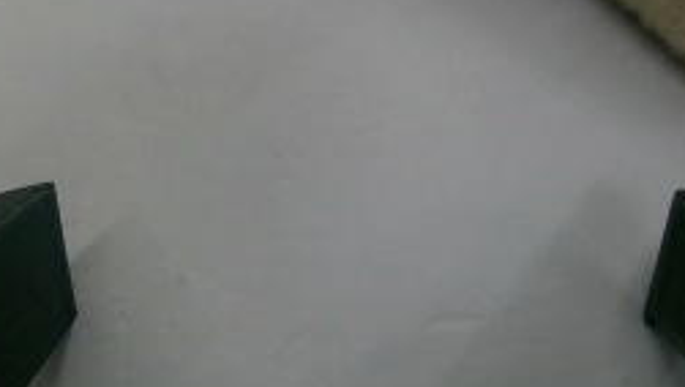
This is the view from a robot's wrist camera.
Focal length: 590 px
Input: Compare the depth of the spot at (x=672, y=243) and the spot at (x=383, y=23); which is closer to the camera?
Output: the spot at (x=672, y=243)
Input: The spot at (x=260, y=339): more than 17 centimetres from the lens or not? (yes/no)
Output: no
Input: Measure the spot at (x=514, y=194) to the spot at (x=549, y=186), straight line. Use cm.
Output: approx. 0.7 centimetres
